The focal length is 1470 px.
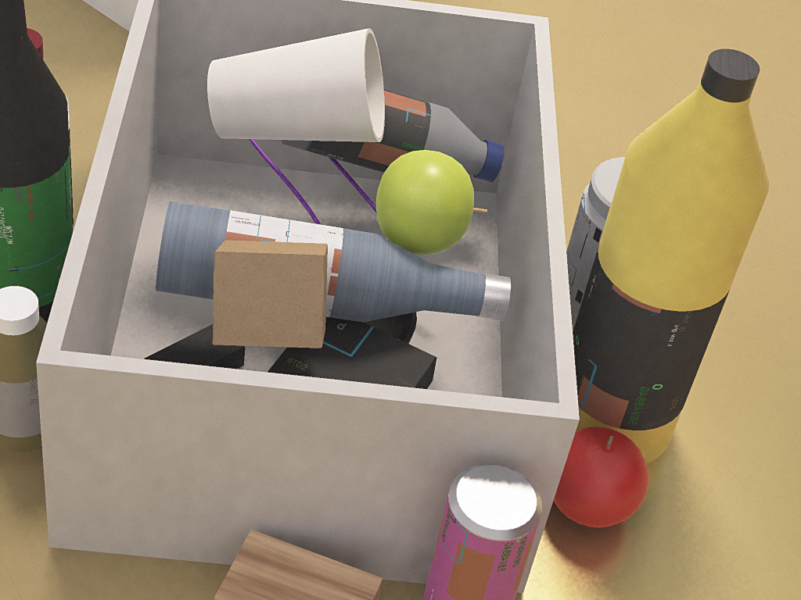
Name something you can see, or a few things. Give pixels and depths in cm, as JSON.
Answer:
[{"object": "cup", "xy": [301, 91], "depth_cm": 98.4}, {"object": "bottle", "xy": [669, 256], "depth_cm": 88.6}]

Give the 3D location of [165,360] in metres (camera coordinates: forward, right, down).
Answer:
(1.010, -0.161, 0.042)

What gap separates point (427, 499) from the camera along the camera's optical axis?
0.874 metres

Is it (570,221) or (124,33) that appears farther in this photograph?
(124,33)

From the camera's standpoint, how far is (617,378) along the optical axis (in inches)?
38.00

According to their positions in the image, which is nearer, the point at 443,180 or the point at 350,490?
the point at 350,490

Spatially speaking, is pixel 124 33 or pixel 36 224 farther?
pixel 124 33

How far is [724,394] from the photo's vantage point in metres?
1.086

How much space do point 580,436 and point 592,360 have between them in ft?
0.167

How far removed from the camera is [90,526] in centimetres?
90.1

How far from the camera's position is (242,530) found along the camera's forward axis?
0.900 meters

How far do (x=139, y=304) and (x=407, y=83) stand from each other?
0.268 metres

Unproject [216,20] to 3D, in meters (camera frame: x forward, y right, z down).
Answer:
(1.103, -0.138, -0.210)

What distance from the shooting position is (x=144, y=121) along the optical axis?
1.079 metres

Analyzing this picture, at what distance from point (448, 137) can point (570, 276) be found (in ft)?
0.456

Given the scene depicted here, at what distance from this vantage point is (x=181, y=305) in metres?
1.077

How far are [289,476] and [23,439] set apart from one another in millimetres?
205

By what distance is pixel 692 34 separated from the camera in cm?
142.7
